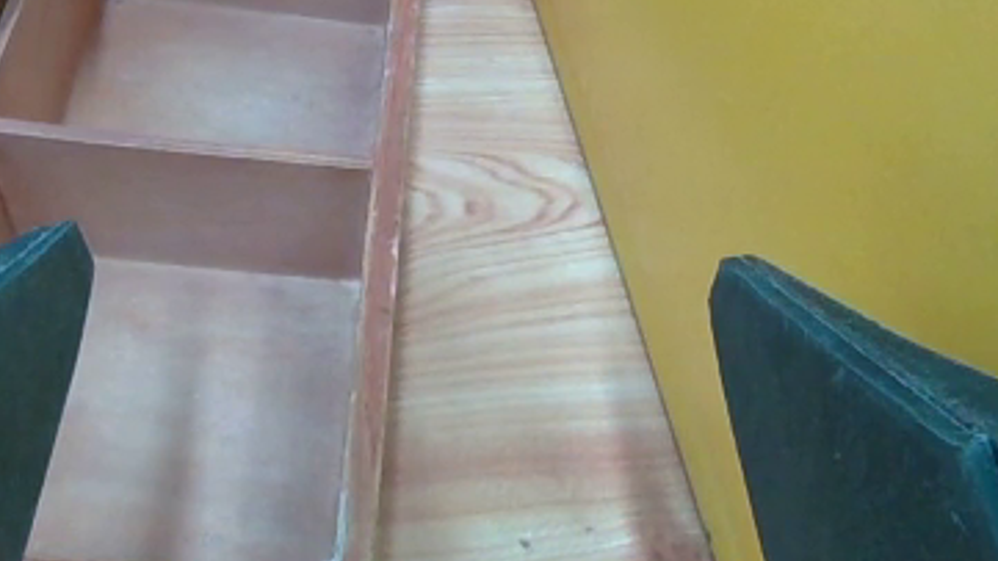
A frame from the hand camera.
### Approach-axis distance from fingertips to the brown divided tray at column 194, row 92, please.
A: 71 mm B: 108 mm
B

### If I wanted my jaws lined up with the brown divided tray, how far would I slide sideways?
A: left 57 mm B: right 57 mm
A

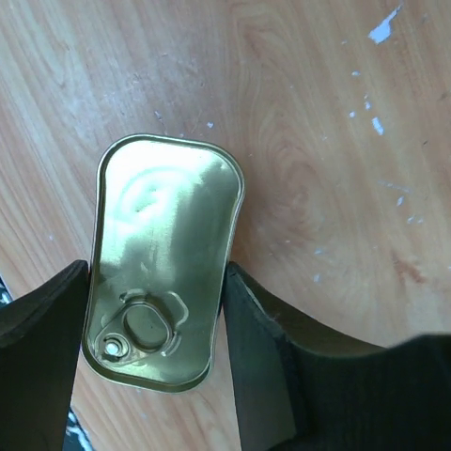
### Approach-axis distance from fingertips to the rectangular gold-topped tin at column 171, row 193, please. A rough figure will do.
11 mm.

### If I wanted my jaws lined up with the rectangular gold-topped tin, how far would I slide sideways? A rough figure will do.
Right 6 mm.

